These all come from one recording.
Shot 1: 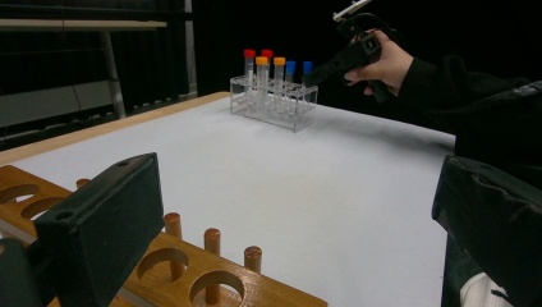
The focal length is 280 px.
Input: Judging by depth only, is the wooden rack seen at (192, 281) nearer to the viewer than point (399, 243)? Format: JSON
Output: {"estimate": true}
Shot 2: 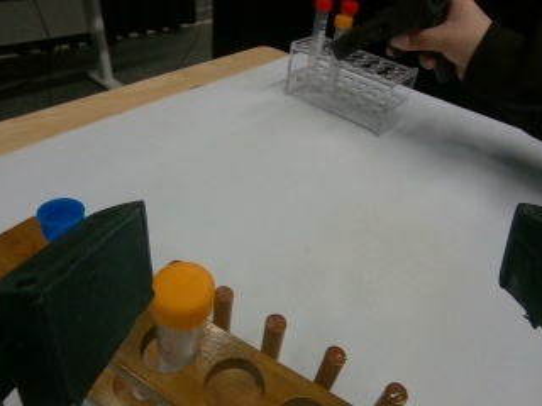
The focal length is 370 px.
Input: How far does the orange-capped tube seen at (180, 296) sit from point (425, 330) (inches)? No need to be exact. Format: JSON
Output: {"estimate_in": 8}
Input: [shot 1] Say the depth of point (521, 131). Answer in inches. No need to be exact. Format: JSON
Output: {"estimate_in": 15}
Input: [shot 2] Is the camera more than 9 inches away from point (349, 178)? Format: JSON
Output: {"estimate": true}
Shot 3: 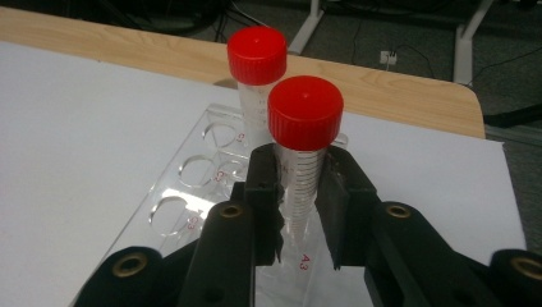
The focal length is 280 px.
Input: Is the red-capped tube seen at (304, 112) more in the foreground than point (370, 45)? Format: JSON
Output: {"estimate": true}
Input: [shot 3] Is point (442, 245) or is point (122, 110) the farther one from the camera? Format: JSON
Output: {"estimate": "point (122, 110)"}
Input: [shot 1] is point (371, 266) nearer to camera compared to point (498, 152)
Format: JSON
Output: {"estimate": true}
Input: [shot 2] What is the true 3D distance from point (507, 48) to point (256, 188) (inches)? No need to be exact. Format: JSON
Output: {"estimate_in": 12}
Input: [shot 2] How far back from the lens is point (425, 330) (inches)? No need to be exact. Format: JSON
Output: {"estimate_in": 10}
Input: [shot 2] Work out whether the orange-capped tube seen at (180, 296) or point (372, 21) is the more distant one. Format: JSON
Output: {"estimate": "point (372, 21)"}
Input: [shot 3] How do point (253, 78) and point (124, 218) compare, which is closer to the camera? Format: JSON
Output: {"estimate": "point (253, 78)"}
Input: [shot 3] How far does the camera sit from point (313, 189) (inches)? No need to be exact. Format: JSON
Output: {"estimate_in": 4}
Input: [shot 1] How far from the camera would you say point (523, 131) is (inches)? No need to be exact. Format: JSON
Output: {"estimate_in": 15}
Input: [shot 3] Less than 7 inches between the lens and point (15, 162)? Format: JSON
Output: {"estimate": false}
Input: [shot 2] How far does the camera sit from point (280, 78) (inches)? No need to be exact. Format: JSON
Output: {"estimate_in": 23}
